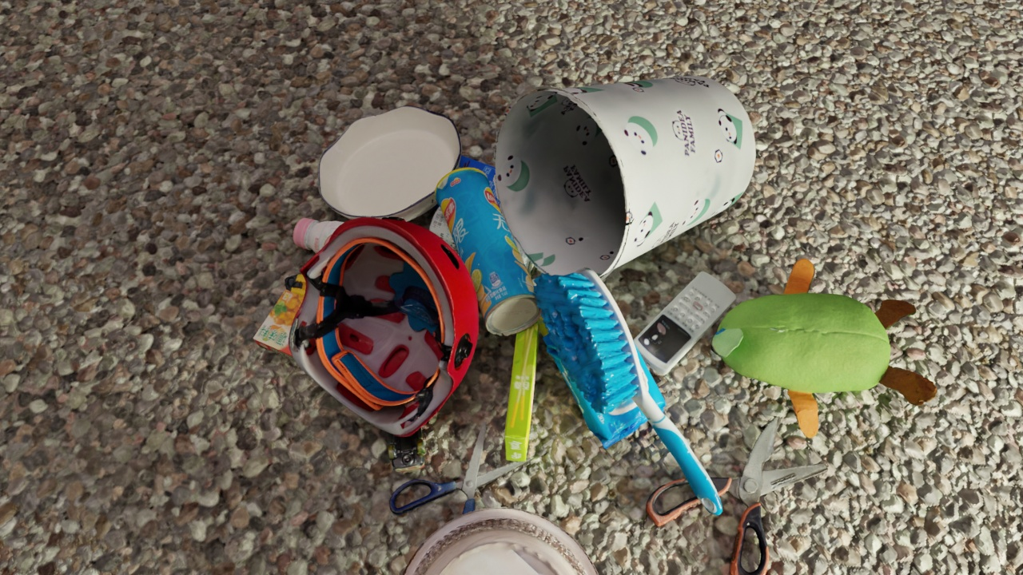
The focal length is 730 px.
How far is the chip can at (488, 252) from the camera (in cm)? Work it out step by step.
Edge pixels: (456, 168), (521, 331)
Physical span parallel to the image plane ≈ 20.8 cm
Span in pixels = sqrt((521 - 456)^2 + (331 - 168)^2) = 175 px
Distance = focal length * physical span / span in pixels = 730 * 20.8 / 175 = 86.8 cm
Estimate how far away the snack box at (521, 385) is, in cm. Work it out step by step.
Edge pixels: (527, 329), (514, 461)
Physical span parallel to the image plane ≈ 15.5 cm
Span in pixels = sqrt((527 - 514)^2 + (461 - 329)^2) = 133 px
Distance = focal length * physical span / span in pixels = 730 * 15.5 / 133 = 85.1 cm
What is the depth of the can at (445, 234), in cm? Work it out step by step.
Edge pixels: (431, 220), (534, 277)
Physical span parallel to the image plane ≈ 15.5 cm
Span in pixels = sqrt((534 - 431)^2 + (277 - 220)^2) = 118 px
Distance = focal length * physical span / span in pixels = 730 * 15.5 / 118 = 95.9 cm
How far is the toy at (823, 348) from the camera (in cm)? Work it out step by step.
Edge pixels: (793, 264), (936, 394)
Physical span parallel to the image plane ≈ 22.9 cm
Span in pixels = sqrt((936 - 793)^2 + (394 - 264)^2) = 193 px
Distance = focal length * physical span / span in pixels = 730 * 22.9 / 193 = 86.6 cm
